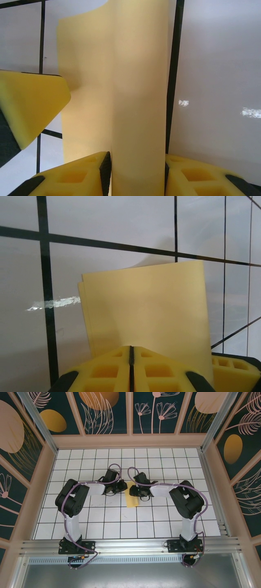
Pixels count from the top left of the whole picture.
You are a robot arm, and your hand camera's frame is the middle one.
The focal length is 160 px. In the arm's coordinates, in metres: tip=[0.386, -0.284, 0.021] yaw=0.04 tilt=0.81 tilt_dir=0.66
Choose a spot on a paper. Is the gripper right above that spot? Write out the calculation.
Paper: pixel (151, 307)
Where the gripper would land: (121, 348)
Offset right in the picture ≈ 0.023 m
Offset up in the picture ≈ 0.026 m
Picture right, in the arm's axes = (cos(yaw), sin(yaw)) = (cos(0.04), sin(0.04)) = (0.999, 0.040)
Picture up, in the arm's axes = (-sin(yaw), cos(yaw)) = (-0.040, 0.999)
Move = offset right × picture right + offset up × picture up = 0.023 × (0.999, 0.040) + 0.026 × (-0.040, 0.999) = (0.022, 0.027) m
Target = tip + move = (0.386, -0.284) + (0.022, 0.027) = (0.408, -0.257) m
Distance to move = √(0.022² + 0.027²) = 0.035 m
Lined up (within 0.02 m)? 0.035 ≥ 0.02, so no
